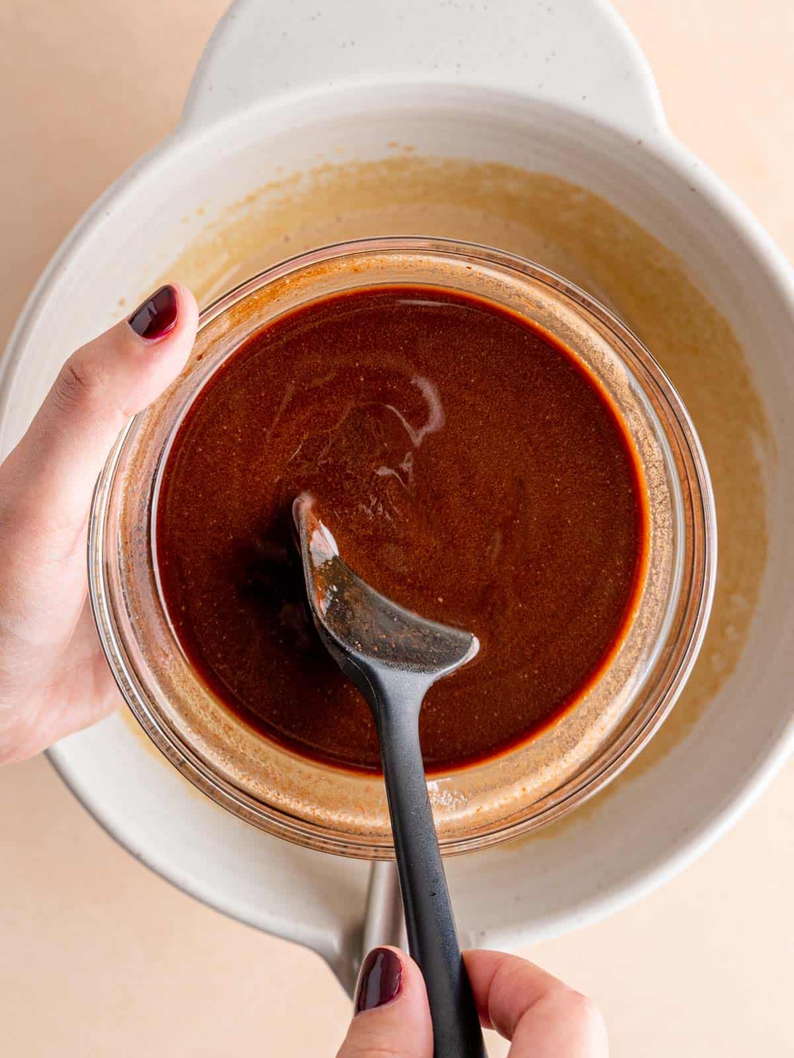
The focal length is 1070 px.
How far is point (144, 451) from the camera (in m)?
0.295
